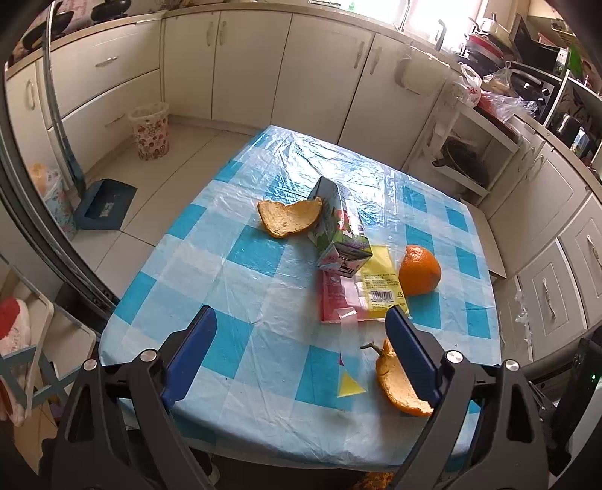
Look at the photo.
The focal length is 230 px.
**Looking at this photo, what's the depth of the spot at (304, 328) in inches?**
8.6in

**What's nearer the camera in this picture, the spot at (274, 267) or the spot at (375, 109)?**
the spot at (274, 267)

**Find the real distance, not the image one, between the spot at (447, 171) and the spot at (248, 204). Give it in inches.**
34.6in

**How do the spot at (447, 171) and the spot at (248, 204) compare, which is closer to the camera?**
the spot at (248, 204)

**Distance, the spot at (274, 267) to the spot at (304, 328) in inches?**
2.9in

